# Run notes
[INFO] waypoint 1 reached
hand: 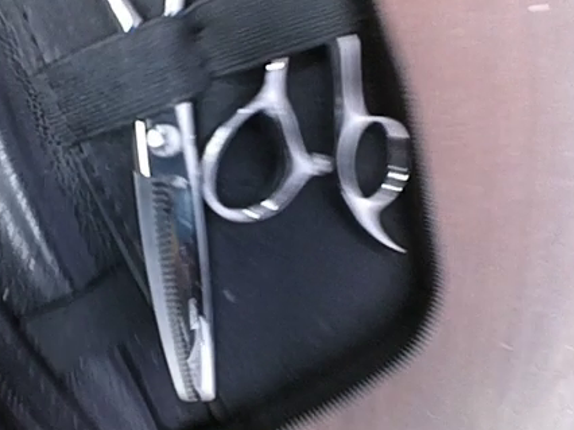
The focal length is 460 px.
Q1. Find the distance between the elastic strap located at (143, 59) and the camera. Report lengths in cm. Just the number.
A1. 8.6

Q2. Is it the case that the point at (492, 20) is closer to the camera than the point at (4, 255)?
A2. No.

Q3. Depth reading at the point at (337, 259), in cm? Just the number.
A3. 13.2

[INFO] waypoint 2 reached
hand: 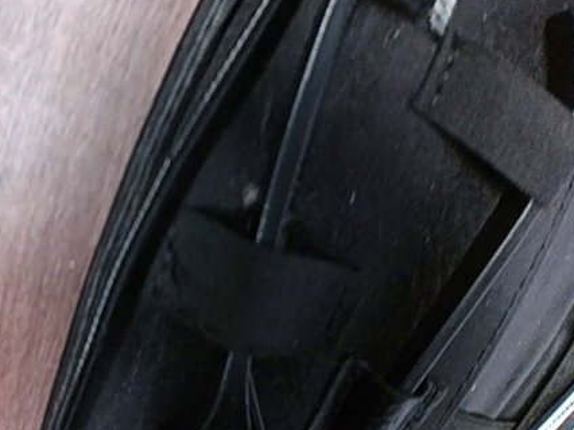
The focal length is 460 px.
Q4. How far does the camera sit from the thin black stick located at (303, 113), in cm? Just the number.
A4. 7.7

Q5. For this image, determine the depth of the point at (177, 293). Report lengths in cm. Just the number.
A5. 7.9

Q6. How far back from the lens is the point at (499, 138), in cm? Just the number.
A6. 7.8

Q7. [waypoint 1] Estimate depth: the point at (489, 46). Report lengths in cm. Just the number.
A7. 14.8

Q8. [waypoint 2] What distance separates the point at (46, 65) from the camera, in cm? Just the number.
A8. 6.8

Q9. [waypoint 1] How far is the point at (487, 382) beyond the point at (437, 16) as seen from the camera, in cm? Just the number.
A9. 8.0

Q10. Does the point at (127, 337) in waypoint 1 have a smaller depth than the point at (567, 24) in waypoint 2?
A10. No.

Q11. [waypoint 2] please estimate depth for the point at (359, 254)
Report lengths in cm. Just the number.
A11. 8.8

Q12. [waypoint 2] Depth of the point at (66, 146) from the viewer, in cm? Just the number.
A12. 7.3

